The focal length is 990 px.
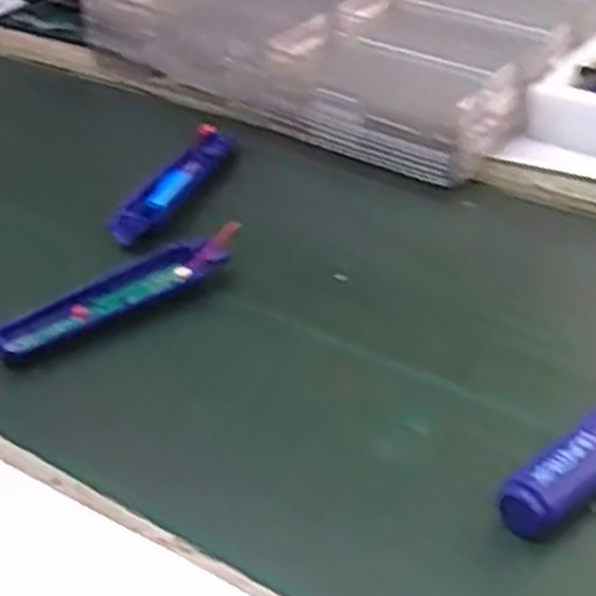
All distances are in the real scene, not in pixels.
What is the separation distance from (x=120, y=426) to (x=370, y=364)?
17.4 centimetres

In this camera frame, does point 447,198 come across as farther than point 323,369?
Yes

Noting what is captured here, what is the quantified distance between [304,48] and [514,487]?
513mm

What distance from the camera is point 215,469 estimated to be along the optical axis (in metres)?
0.650

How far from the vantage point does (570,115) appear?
0.782m

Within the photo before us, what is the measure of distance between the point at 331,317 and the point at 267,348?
4.9 centimetres

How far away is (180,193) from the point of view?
0.782 metres

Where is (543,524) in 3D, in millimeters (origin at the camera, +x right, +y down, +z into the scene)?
(123, 113, 505)

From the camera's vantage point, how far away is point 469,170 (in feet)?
2.533

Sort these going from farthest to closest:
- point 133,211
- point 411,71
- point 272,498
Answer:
point 411,71 > point 133,211 > point 272,498

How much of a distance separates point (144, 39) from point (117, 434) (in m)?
0.426

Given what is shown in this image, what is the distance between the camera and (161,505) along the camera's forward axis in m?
0.662

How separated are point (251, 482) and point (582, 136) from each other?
1.238 feet

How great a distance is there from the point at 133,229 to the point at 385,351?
216mm

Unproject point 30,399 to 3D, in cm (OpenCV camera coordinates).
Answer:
(-18.2, 6.9, 66.8)

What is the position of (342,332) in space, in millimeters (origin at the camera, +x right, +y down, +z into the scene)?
(30, 23, 664)

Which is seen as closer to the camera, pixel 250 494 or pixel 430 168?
pixel 250 494

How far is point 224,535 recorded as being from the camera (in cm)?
63.4

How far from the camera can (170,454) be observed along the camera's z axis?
660 millimetres

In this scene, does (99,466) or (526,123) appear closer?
(99,466)

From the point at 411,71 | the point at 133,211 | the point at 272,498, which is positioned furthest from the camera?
the point at 411,71

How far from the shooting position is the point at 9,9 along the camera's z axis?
3.696 ft

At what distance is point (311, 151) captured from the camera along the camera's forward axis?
0.831 metres
